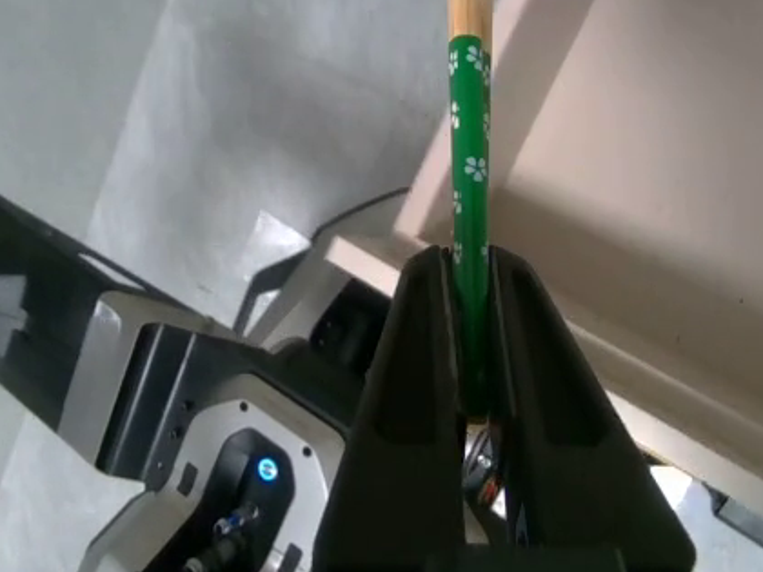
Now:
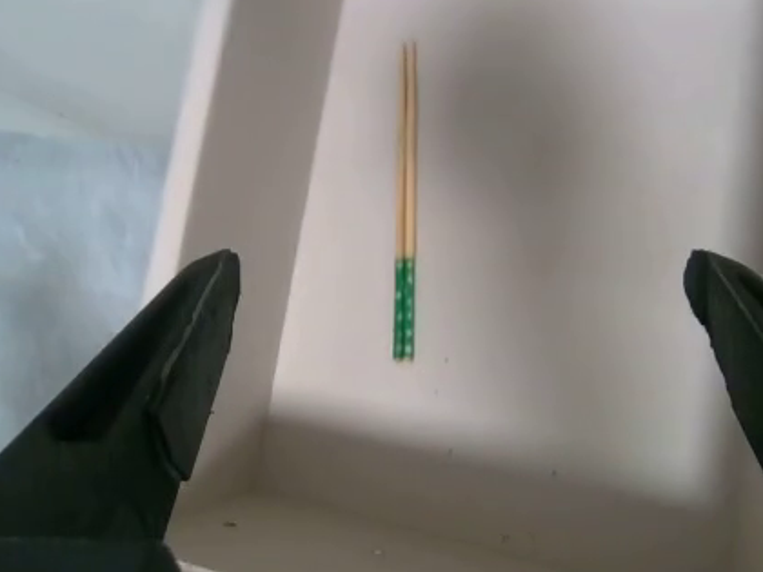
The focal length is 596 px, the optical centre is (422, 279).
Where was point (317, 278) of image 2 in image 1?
[577, 81]
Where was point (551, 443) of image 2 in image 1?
[748, 276]
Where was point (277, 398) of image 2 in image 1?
[515, 176]
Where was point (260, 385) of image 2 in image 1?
[504, 162]
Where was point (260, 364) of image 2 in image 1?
[510, 143]
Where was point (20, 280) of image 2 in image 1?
[246, 28]
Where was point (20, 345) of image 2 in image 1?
[237, 88]
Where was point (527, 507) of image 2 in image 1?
[707, 321]
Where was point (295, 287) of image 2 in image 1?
[554, 84]
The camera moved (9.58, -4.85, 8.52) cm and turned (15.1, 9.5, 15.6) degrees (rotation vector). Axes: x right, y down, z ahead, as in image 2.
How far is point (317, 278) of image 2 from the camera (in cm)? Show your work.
In image 1: (577, 81)
Lens distortion: small
Corrected for the turn = (577, 81) rotated by (-15.1, -9.5, -15.6) degrees = (436, 227)
Disparity in x = 436 - 317 = 119 px
Pixels from centre = 436 - 422 = 14 px
Depth = (focal length * move right - pixels from centre * move ahead) / disparity = (596 * 9.58 - 14 * 8.52) / 119 = (5709.68 - 119.28) / 119 = 5590.4 / 119 = 47.0 cm
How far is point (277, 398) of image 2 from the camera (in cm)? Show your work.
In image 1: (515, 176)
Lens distortion: small
Corrected for the turn = (515, 176) rotated by (-15.1, -9.5, -15.6) degrees = (406, 325)
Disparity in x = 406 - 277 = 129 px
Pixels from centre = 406 - 422 = -16 px
Depth = (focal length * move right - pixels from centre * move ahead) / disparity = (596 * 9.58 - (-16) * 8.52) / 129 = (5709.68 - (-136.32)) / 129 = 5846 / 129 = 45.3 cm
